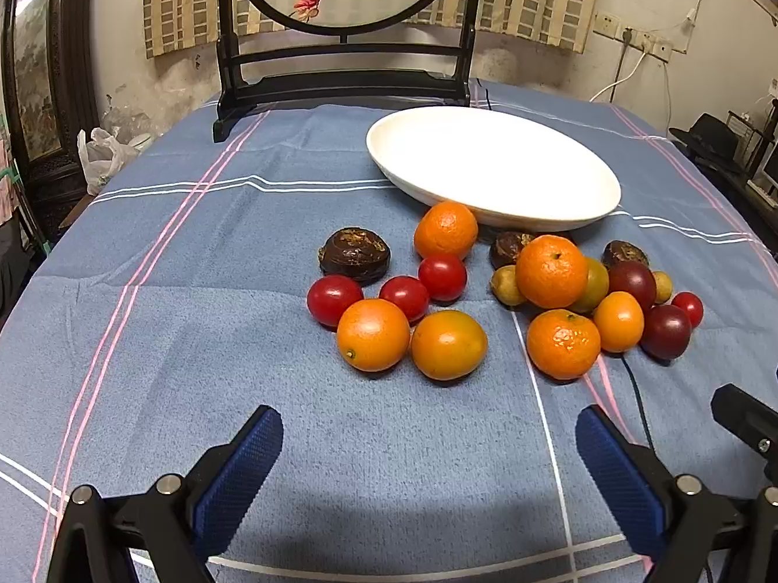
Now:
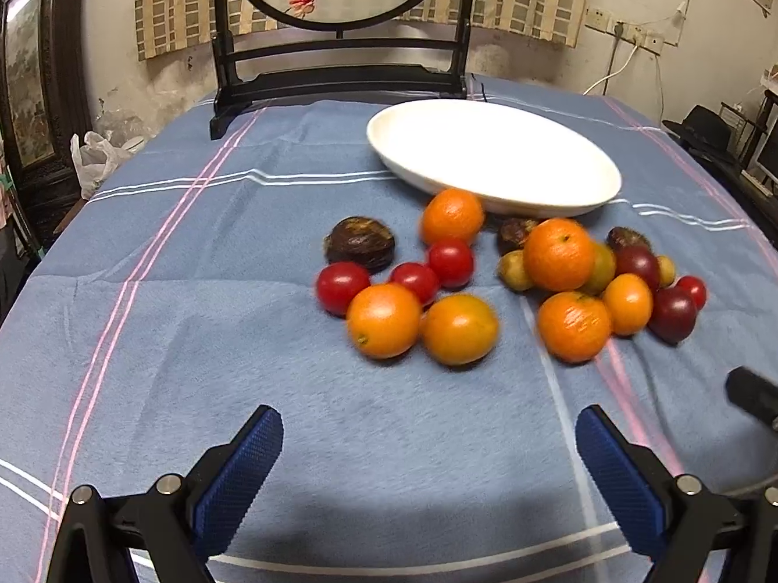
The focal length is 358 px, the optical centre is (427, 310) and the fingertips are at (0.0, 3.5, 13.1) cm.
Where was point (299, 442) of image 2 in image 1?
[288, 451]
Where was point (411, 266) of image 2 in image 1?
[404, 280]
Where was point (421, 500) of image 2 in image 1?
[407, 510]
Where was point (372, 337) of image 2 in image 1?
[360, 352]
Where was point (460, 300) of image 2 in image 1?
[449, 316]
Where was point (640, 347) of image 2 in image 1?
[631, 365]
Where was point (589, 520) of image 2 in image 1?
[569, 538]
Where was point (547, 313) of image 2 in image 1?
[537, 330]
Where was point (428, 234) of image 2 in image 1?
[421, 247]
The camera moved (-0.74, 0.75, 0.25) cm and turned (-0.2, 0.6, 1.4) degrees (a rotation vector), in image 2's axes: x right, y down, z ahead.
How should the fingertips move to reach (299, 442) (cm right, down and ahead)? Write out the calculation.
In image 1: (288, 451)
Lens distortion: too large to triangulate
Estimated depth ~ 15.2 cm
Right of the camera ~ -6.0 cm
Down from the camera ~ 6.2 cm
Offset = (right, down, depth) - fingertips = (-6.0, 6.2, 15.2) - (0.0, 3.5, 13.1) = (-6.0, 2.7, 2.1) cm
If I closed now, would that point be between the fingertips? no
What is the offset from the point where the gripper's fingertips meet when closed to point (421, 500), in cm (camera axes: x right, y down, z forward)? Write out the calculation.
In image 1: (407, 510)
Lens distortion: too large to triangulate
Estimated depth ~ 14.0 cm
Right of the camera ~ -0.3 cm
Down from the camera ~ 8.2 cm
Offset = (right, down, depth) - fingertips = (-0.3, 8.2, 14.0) - (0.0, 3.5, 13.1) = (-0.3, 4.7, 0.9) cm
If I closed now, would that point be between the fingertips? no
